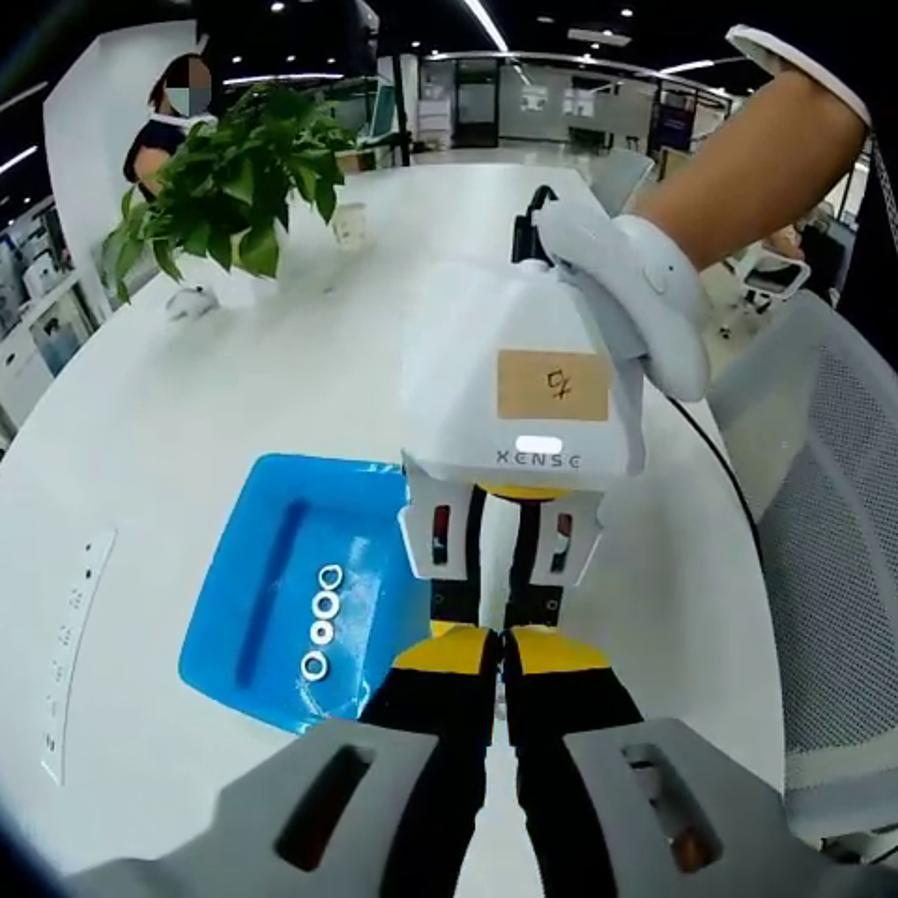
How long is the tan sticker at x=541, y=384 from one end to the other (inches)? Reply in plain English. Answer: Judging from the image, the tan sticker at x=541, y=384 is about 1.0 inches long.
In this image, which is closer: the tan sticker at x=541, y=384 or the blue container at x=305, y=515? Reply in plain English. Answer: Checking the tan sticker at x=541, y=384 against the blue container at x=305, y=515, the one with less depth is the tan sticker.
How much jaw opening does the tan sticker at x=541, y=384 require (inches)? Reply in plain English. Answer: Edge to edge, the tan sticker at x=541, y=384 spans 0.6 inches.
